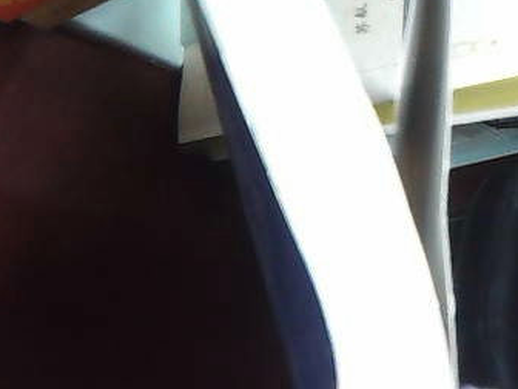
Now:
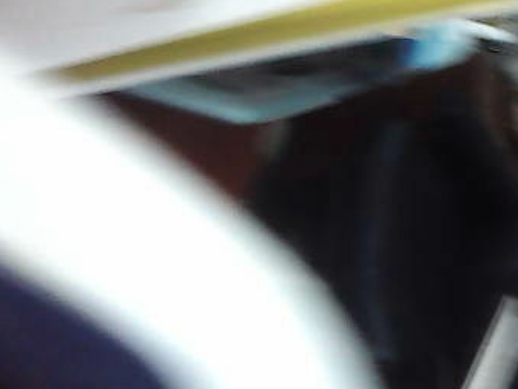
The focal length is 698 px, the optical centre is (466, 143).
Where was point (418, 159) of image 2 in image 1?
out of view
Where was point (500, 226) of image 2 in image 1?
out of view
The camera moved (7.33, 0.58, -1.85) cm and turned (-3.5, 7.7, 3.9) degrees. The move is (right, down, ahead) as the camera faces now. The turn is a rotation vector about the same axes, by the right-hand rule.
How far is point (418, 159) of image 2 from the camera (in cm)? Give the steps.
Match in image 1: out of view, so can't triangulate
Depth by eye ≈ 142.3 cm
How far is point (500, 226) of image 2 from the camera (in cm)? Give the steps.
Match in image 1: out of view, so can't triangulate
Depth by eye ≈ 165.4 cm
